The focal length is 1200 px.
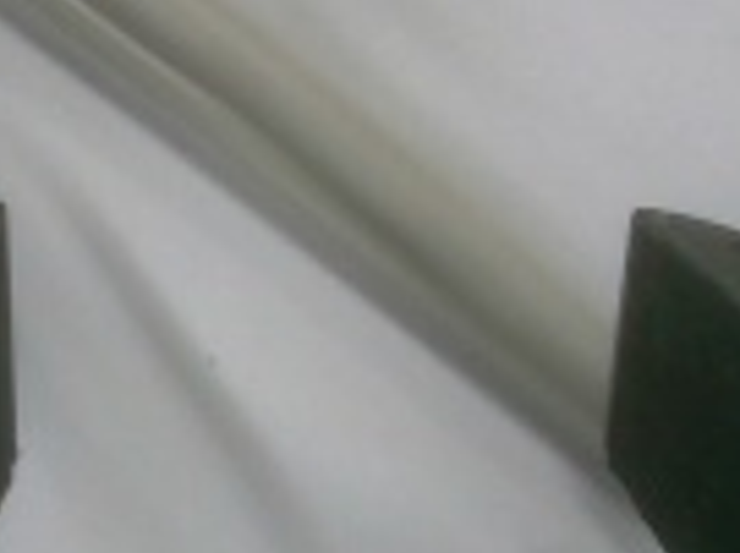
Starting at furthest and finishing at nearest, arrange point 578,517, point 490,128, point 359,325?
1. point 490,128
2. point 359,325
3. point 578,517

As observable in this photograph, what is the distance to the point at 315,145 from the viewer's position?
0.885 feet

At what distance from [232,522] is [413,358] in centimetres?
4.8

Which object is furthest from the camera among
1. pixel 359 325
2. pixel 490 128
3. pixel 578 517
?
pixel 490 128

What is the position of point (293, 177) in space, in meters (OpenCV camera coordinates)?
(-0.018, -0.022, 0.266)

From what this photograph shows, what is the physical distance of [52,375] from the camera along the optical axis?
24.2 cm

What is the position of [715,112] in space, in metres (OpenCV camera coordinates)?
(0.074, -0.036, 0.271)

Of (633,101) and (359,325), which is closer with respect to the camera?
(359,325)

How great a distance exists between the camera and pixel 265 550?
8.80 inches

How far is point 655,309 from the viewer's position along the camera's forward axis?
4.02 inches

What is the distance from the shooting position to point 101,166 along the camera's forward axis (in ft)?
0.880

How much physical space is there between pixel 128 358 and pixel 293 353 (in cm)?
3.4

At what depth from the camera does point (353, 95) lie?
0.907 ft

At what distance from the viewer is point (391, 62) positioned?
11.07 inches

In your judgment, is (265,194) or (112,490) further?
(265,194)

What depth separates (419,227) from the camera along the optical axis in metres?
0.258

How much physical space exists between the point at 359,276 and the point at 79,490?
7.2 cm

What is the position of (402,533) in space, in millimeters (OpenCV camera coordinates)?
(5, 47, 225)

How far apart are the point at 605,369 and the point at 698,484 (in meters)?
0.148

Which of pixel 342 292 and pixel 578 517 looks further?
pixel 342 292

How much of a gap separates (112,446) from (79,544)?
0.80 inches

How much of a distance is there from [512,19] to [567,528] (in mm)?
123

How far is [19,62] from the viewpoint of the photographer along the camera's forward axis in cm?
28.5
